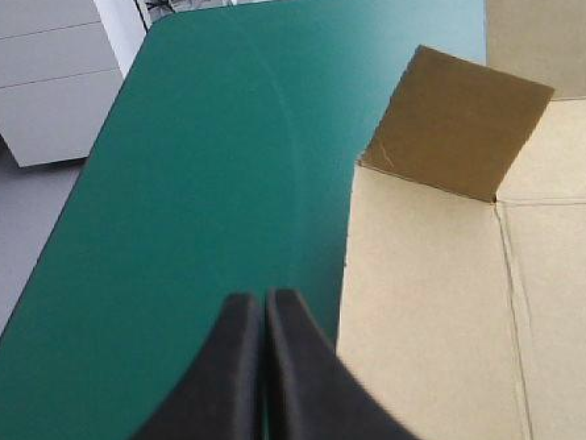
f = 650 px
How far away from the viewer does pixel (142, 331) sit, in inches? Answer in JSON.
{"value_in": 17.3}
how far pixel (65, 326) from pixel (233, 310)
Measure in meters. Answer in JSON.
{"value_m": 0.380}
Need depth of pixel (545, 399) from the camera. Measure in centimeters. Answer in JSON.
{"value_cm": 36.4}
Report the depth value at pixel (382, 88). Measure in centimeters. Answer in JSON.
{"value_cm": 57.5}
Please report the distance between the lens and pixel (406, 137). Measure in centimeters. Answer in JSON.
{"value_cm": 42.4}
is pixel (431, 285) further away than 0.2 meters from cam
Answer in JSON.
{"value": true}
